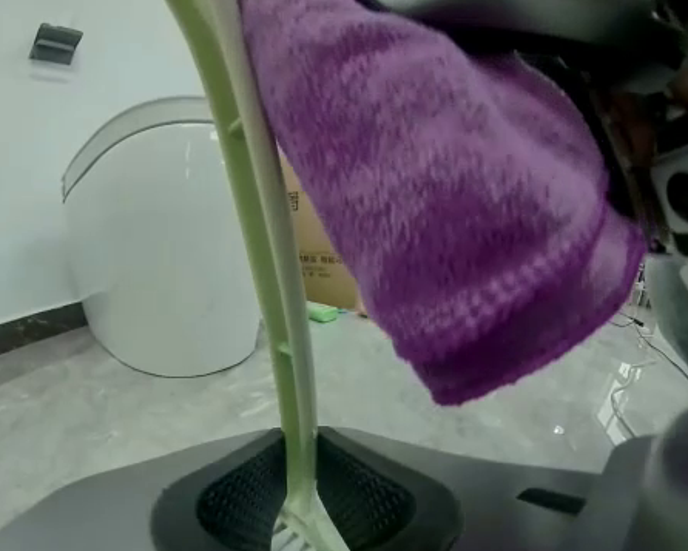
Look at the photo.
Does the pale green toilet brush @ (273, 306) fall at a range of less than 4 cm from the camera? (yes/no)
No.
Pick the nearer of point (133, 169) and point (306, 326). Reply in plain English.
In the comparison between point (133, 169) and point (306, 326), the closer to the camera is point (306, 326).
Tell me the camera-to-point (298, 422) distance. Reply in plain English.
From where the picture was taken, point (298, 422) is about 8.4 cm away.
